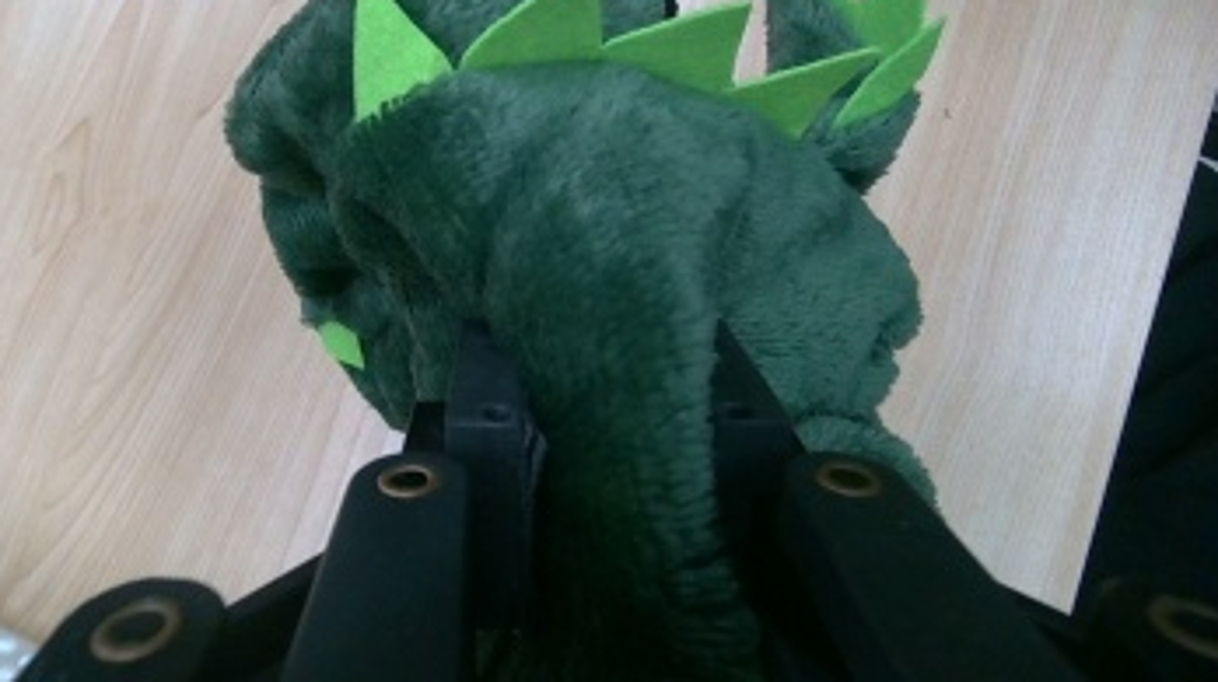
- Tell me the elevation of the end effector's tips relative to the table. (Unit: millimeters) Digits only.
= 165
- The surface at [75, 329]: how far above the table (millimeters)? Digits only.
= 0
